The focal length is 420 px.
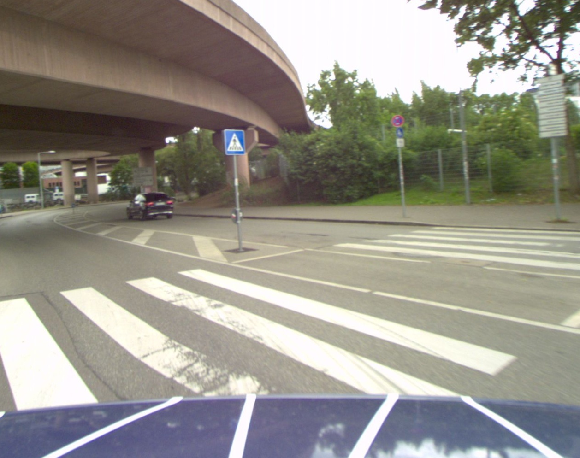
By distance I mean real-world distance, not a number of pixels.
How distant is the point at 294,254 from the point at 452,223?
6.86m

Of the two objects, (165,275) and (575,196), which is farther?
(575,196)

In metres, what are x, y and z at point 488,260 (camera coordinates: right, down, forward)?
(3.89, 0.59, 8.89)

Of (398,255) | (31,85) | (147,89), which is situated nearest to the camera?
(398,255)

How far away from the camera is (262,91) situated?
29.9 metres

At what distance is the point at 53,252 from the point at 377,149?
17.4 meters

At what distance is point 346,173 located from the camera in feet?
77.3

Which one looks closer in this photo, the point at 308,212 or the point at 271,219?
the point at 271,219

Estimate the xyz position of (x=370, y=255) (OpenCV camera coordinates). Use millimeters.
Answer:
(1815, 584, 10097)

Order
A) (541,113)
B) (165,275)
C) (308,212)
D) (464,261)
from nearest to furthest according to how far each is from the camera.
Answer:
(165,275)
(464,261)
(541,113)
(308,212)

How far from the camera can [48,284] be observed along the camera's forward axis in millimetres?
7788

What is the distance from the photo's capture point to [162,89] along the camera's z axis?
18910 mm

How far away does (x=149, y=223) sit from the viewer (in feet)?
73.6

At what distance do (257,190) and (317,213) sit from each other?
39.4ft

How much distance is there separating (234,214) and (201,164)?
30.4 m

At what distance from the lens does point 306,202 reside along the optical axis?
2776 centimetres

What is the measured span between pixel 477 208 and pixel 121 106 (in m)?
16.5

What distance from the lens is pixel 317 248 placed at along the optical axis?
11.5 meters

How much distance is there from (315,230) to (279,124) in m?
41.4

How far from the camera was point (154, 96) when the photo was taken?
18254 mm

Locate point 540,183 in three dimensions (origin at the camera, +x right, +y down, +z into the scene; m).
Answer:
(10.63, -2.03, 19.05)

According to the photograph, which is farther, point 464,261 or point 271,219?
point 271,219

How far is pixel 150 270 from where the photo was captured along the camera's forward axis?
891 cm
